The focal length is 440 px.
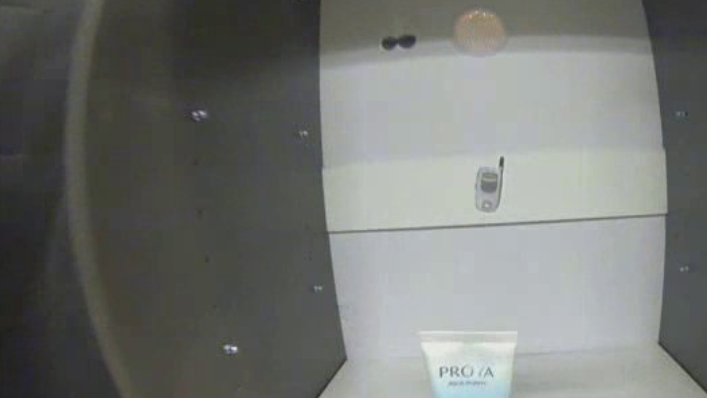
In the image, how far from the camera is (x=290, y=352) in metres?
0.325

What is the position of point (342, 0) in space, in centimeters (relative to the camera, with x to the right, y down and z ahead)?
(-2.4, -23.8, 42.4)

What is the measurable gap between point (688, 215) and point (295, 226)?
329mm

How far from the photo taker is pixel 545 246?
1.209 ft

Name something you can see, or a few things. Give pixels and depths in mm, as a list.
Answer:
- white back panel (493,98): 381 mm
- small fitting (489,186): 381 mm

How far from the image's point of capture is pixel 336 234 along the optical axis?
1.393 feet

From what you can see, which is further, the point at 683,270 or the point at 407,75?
the point at 407,75

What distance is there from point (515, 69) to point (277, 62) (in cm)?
21.3

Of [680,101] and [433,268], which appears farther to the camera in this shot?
[433,268]

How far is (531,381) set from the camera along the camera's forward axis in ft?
1.067

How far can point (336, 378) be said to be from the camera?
1.278ft

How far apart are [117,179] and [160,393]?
0.117 metres

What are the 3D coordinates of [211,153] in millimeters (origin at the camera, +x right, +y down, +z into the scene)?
(-88, -32, 261)

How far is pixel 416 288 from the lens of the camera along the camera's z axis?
405 millimetres

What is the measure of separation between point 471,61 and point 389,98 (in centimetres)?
8.7

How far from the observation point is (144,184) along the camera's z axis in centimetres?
20.3

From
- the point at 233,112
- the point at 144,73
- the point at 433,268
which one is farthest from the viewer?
the point at 433,268

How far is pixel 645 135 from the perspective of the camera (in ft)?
1.109
